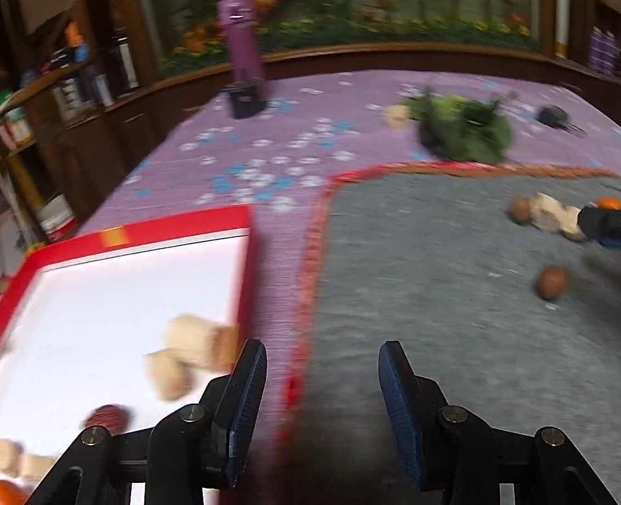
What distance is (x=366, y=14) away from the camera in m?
1.147

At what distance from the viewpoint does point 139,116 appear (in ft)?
4.417

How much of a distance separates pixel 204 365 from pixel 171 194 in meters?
0.275

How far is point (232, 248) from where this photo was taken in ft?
0.864

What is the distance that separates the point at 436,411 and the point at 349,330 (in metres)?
0.127

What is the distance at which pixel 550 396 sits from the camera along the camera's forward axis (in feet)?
0.469

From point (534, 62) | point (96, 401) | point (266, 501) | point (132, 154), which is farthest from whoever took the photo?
point (132, 154)

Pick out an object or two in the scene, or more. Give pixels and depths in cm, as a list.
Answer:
- red tray [104,237]: 27.3 cm

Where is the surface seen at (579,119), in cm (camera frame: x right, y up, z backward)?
(48.9, 25.3, -44.1)

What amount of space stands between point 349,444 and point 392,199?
210mm

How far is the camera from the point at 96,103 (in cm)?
89.8

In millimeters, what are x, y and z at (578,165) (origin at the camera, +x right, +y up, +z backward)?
(348, 120, -330)

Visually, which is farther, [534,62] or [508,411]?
[534,62]

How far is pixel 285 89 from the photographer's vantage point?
2.222 feet

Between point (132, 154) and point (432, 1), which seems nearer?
point (432, 1)

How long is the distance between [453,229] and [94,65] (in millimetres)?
1680

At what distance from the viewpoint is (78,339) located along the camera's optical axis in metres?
0.211

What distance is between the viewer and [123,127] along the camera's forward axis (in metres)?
1.336
